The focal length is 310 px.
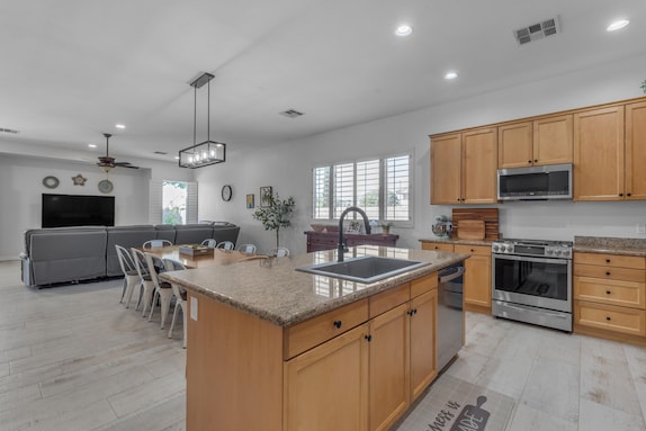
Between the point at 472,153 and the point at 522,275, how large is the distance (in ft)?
5.35

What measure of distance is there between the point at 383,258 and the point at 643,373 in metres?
2.26

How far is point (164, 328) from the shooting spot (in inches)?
136

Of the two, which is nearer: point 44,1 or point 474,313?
point 44,1

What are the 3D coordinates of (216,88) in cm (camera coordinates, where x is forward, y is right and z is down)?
(417, -141, -169)

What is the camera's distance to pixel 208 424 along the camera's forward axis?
1.50 meters

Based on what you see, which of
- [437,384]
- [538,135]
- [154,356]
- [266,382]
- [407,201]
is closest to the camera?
[266,382]

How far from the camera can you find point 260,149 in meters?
7.84

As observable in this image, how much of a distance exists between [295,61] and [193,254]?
8.45 feet

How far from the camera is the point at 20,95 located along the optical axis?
4460 mm

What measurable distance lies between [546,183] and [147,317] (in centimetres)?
494

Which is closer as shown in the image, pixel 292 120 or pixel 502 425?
pixel 502 425

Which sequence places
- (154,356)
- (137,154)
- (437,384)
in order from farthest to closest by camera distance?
(137,154), (154,356), (437,384)

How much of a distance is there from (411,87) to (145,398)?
4272 mm

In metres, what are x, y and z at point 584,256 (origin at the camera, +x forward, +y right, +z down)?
(3.13, 2.64, 0.41)

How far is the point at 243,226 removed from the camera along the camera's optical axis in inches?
332

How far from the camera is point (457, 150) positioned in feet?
13.9

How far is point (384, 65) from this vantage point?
3.54 m

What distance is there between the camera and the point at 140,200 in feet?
32.2

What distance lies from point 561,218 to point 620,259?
87 cm

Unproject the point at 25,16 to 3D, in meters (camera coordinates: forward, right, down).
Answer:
(2.68, -2.53, -1.69)

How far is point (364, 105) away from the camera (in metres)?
4.78

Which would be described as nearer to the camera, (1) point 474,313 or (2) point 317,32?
(2) point 317,32
